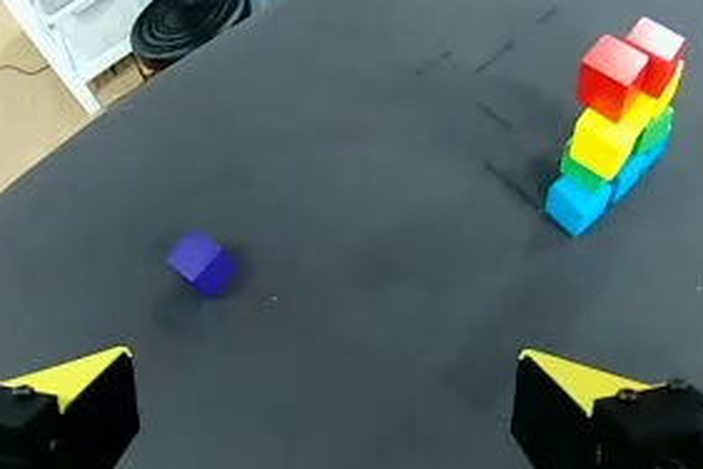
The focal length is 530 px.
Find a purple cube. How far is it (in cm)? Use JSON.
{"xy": [205, 265], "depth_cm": 33.0}
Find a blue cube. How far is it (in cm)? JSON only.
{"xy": [577, 205], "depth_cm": 29.8}
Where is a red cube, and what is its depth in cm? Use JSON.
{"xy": [609, 68], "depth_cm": 24.1}
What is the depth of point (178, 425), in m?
0.297
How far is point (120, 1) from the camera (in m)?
1.428
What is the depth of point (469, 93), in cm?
40.0
